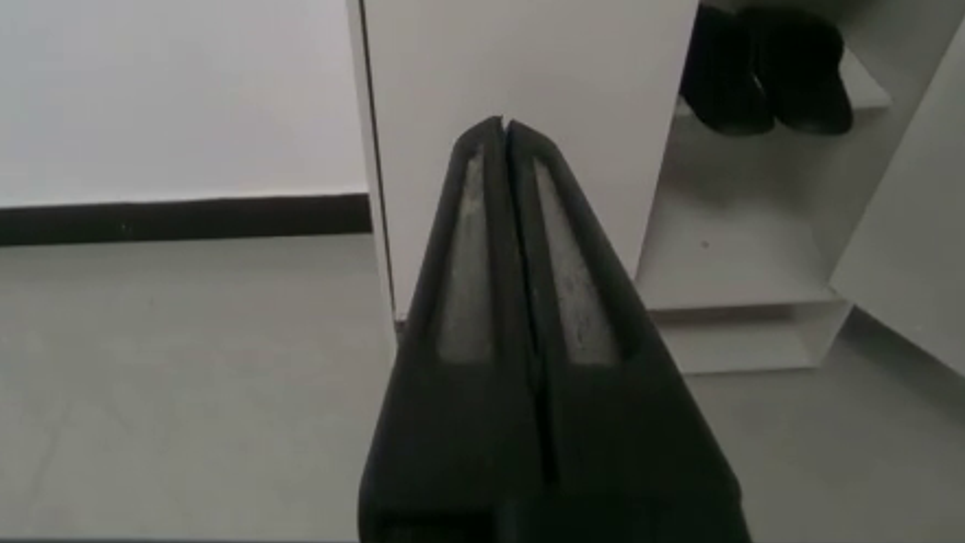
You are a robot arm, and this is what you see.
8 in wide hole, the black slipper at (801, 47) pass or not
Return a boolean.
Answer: True
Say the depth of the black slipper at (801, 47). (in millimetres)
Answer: 808 mm.
